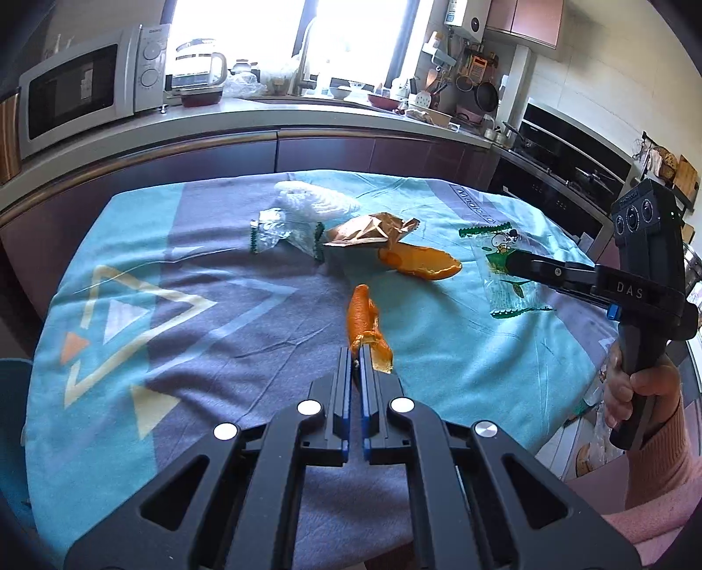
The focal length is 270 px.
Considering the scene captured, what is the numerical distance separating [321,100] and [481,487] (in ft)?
4.281

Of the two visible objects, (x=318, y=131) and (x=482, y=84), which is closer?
(x=318, y=131)

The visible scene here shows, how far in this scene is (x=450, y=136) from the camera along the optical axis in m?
1.011

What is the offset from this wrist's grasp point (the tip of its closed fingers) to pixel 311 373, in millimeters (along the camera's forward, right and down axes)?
(36, -27, 23)

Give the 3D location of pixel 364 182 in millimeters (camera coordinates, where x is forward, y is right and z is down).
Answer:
(417, 19, -164)

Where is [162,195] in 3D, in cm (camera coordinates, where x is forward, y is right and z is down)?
(28.8, -25.9, -12.1)

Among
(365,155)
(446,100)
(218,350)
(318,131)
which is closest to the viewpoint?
(218,350)

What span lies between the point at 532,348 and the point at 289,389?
23.1 centimetres

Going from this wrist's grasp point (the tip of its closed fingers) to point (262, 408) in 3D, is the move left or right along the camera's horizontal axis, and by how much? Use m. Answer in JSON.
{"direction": "left", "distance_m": 0.053}

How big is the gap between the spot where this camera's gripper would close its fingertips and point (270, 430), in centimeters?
6.8

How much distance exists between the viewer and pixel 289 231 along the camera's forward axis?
9.93 inches

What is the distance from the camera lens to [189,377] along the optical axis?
139mm

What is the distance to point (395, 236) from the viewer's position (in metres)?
0.241

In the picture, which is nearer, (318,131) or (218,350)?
(218,350)

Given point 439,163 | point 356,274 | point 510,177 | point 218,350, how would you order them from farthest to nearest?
point 510,177
point 439,163
point 356,274
point 218,350

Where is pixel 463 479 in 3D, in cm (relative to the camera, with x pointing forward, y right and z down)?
(5.9, 3.3, 5.8)

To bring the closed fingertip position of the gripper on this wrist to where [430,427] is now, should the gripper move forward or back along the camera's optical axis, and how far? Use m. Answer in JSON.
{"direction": "back", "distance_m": 0.063}

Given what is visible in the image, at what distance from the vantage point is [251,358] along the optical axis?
16.4 centimetres

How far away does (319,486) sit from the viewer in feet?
0.370

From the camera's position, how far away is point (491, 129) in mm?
1542

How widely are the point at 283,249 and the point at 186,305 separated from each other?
0.107 metres

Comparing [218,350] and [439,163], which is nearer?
[218,350]

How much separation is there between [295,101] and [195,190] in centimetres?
84.3

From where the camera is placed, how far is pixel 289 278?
22.7 cm

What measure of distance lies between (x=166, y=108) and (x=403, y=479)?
2.965ft

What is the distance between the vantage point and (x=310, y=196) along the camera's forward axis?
26.0 centimetres

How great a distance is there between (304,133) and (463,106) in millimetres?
1716
